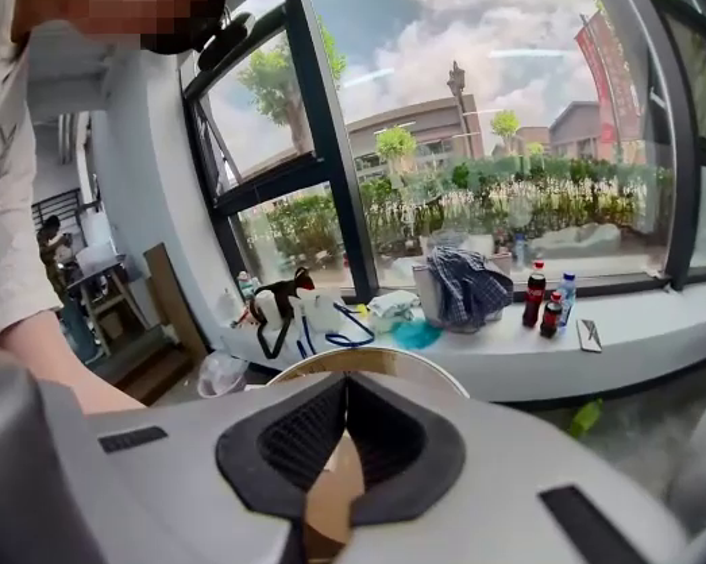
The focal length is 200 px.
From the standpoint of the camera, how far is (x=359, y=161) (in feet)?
2.619

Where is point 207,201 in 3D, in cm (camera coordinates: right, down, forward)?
(-91.6, -50.1, 105.8)

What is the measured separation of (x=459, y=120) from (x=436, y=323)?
0.781 meters

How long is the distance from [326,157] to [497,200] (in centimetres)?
72.4

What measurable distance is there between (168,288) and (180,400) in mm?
849

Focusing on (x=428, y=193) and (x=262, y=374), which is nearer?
(x=428, y=193)

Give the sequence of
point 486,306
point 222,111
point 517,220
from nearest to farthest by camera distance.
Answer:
point 486,306 < point 517,220 < point 222,111

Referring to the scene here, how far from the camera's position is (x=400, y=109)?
641 mm

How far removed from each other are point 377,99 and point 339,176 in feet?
1.185

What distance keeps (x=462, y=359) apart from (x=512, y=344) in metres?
0.181

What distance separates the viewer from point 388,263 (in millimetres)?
1031

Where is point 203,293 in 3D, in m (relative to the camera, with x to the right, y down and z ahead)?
(-0.908, 0.076, 1.067)

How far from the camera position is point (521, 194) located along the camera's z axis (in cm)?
66.2

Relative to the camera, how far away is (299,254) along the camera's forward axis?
1258 millimetres

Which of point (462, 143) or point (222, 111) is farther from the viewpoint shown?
point (222, 111)

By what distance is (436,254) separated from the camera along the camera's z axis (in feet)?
2.250

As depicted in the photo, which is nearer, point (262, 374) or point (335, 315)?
point (335, 315)

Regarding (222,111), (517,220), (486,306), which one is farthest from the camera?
(222,111)

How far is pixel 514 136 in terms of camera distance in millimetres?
558

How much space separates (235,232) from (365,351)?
118.3 centimetres

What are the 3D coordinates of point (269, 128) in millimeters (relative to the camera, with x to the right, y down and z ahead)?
(-426, -784, 842)

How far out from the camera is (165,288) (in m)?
1.293

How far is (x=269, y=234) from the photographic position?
4.142 ft
